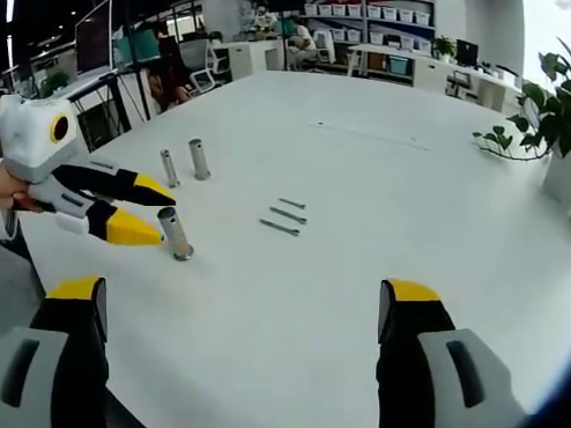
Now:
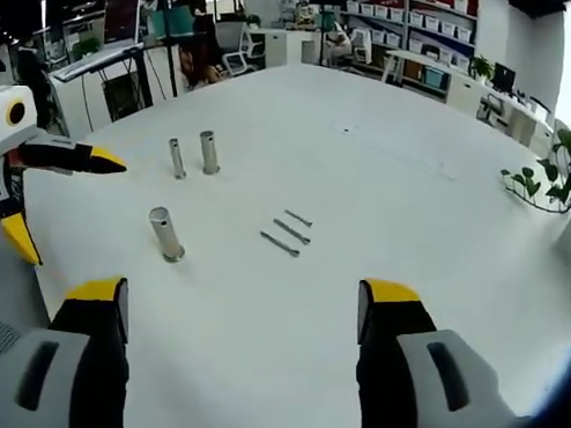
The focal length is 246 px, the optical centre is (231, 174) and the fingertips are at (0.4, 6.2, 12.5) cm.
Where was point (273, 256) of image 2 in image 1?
[274, 239]
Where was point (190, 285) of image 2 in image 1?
[201, 280]
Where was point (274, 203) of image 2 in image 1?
[267, 193]
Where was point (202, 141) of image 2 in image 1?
[192, 149]
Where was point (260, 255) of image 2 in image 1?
[262, 240]
